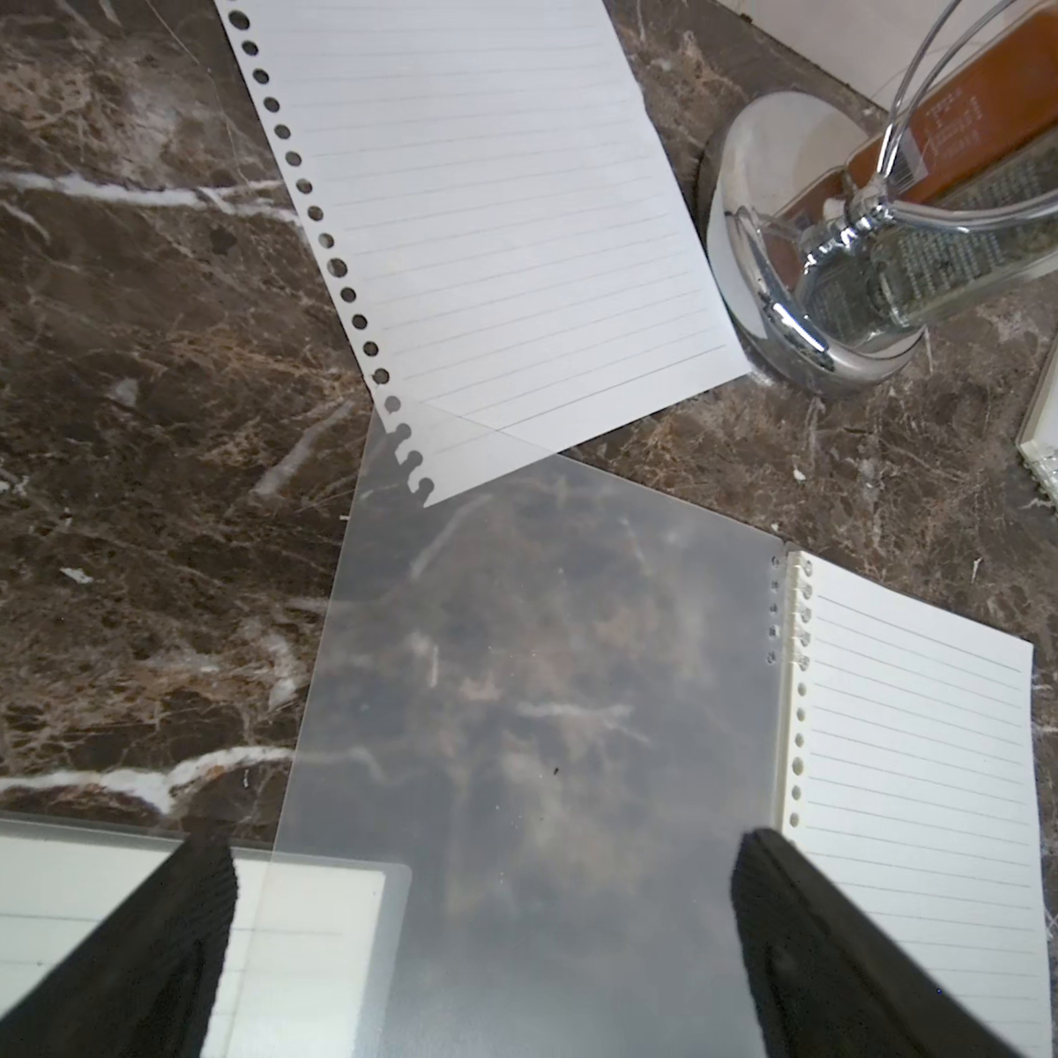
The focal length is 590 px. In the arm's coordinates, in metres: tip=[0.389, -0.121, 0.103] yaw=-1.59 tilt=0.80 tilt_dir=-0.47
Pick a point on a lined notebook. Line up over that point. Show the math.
Lined notebook: pixel (479, 178)
Where the gripper would land: (354, 779)
Error right in the picture ≈ 0.036 m
Error up in the picture ≈ 0.206 m
Picture right, in the arm's axes = (cos(yaw), sin(yaw)) = (cos(-1.59), sin(-1.59)) = (-0.019, -1.000)
Picture up, in the arm's axes = (-sin(yaw), cos(yaw)) = (1.000, -0.019)
Move = error right × picture right + error up × picture up = 0.036 × (-0.019, -1.000) + 0.206 × (1.000, -0.019) = (0.205, -0.040) m
New position = tip + move = (0.389, -0.121) + (0.205, -0.040) = (0.594, -0.161) m
Length of the move = √(0.205² + (-0.040)²) = 0.209 m
Lined up before the move (within 0.02 m)? 0.209 ≥ 0.02, so no
